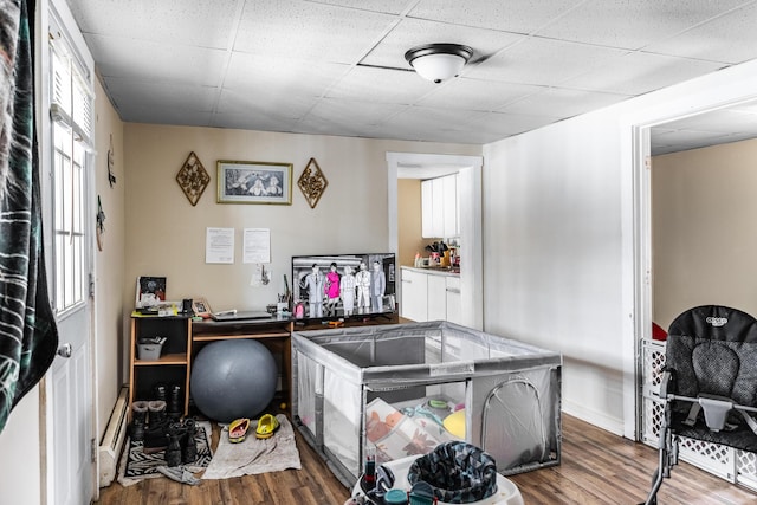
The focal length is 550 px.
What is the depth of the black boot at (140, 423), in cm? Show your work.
Edge pixels: (139, 401), (139, 441)
True span ≈ 27.9 cm
Span in pixels = 441 - 401 = 40 px
Distance from the camera = focal length · true span / span in pixels = 550 · 27.9 / 40 = 383.6 cm
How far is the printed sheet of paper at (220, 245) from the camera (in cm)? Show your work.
Edge pixels: (220, 227), (220, 264)
True span ≈ 30.1 cm
Span in pixels = 264 - 227 = 37 px
Distance from the camera = focal length · true span / span in pixels = 550 · 30.1 / 37 = 447.4 cm
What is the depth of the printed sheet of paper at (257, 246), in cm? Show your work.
Edge pixels: (257, 228), (257, 264)
True span ≈ 30.0 cm
Span in pixels = 264 - 228 = 36 px
Distance from the camera = focal length · true span / span in pixels = 550 · 30.0 / 36 = 458.3 cm
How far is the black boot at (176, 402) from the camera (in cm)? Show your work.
Edge pixels: (177, 384), (174, 420)
True span ≈ 26.7 cm
Span in pixels = √((177 - 174)² + (420 - 384)²) = 36 px
Distance from the camera = focal length · true span / span in pixels = 550 · 26.7 / 36 = 407.9 cm
